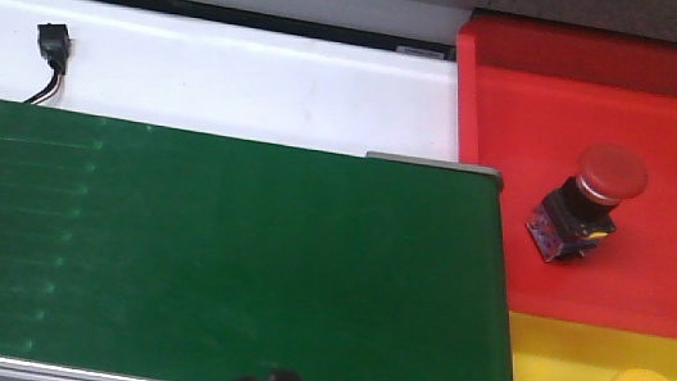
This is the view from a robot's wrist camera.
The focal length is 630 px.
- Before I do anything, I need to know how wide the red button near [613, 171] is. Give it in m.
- Somewhere near 0.036m.
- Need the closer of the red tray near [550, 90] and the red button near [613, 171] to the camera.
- The red button.
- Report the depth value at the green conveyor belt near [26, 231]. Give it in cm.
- Roughly 31.5cm from the viewpoint.
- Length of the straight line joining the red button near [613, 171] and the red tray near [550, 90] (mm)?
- It's about 164mm.
